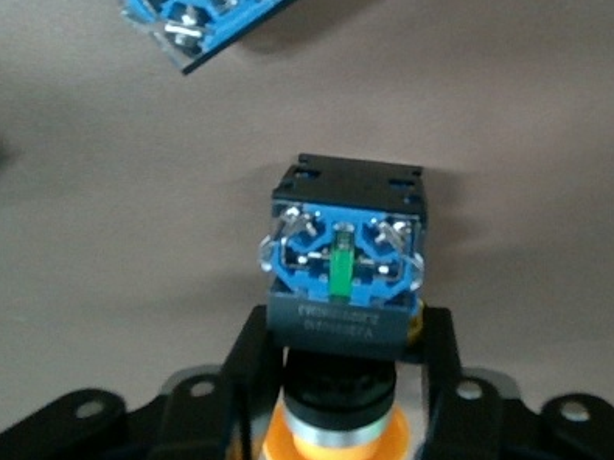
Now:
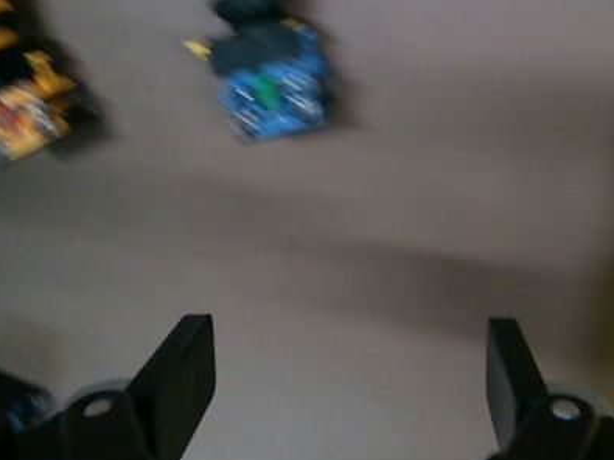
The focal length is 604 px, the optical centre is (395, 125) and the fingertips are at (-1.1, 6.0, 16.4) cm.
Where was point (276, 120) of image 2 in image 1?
[225, 7]
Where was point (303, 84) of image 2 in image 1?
out of view
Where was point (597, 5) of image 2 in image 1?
out of view
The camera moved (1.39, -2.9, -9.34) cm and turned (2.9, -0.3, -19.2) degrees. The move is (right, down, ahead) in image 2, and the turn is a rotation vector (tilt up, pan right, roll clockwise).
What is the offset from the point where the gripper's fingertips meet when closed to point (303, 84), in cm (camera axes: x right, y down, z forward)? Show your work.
In image 1: out of view, so can't triangulate
Depth by eye ~ 21.3 cm
Right of the camera = (x - centre x) * depth / focal length = (303 - 395) * 21.3 / 604 = -3.2 cm
Down from the camera = (y - centre y) * depth / focal length = (84 - 125) * 21.3 / 604 = -1.4 cm
From the fingertips = (right, down, depth) - fingertips = (-3.2, -1.4, 21.3) - (-1.1, 6.0, 16.4) = (-2.1, -7.4, 4.9) cm
Would closing now pinch that exact spot? no
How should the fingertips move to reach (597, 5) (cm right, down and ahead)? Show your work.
In image 1: out of view, so can't triangulate
Depth by eye ~ 21.5 cm
Right of the camera = (x - centre x) * depth / focal length = (597 - 395) * 21.5 / 604 = 7.2 cm
Down from the camera = (y - centre y) * depth / focal length = (5 - 125) * 21.5 / 604 = -4.3 cm
From the fingertips = (right, down, depth) - fingertips = (7.2, -4.3, 21.5) - (-1.1, 6.0, 16.4) = (8.3, -10.3, 5.1) cm
Would closing now pinch that exact spot? no
